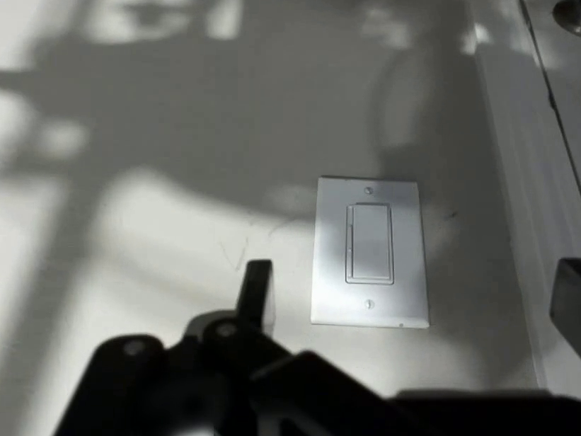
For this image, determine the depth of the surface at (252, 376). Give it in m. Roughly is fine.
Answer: In camera coordinates, the surface at (252, 376) has a depth of 0.10 metres.
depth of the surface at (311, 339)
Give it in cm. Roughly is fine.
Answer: In this image, the depth of the surface at (311, 339) is roughly 34 centimetres.
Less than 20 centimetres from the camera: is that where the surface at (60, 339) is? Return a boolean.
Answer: False
